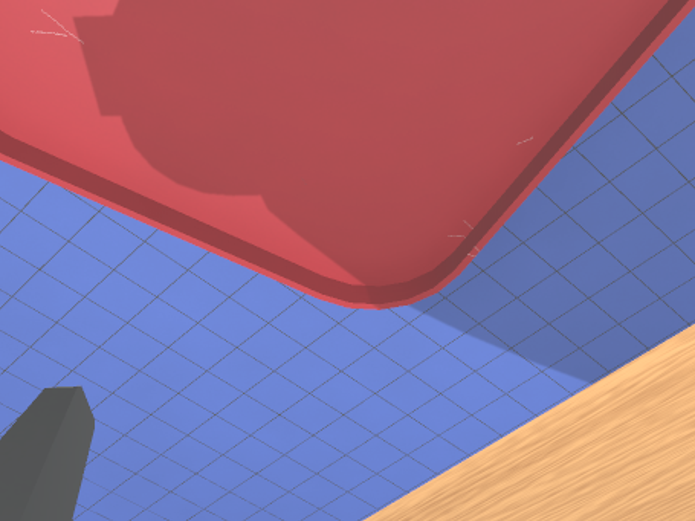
What is the distance between the camera and the tray near column 315, row 34? A rough figure will do.
Maybe 23 cm.
What's the camera's distance to the surface at column 274, row 193? A rough figure will do.
The camera is 26 cm from the surface at column 274, row 193.
Which sits in front relative to the camera, the surface at column 556, row 223 or the surface at column 171, row 503?
Closer: the surface at column 556, row 223
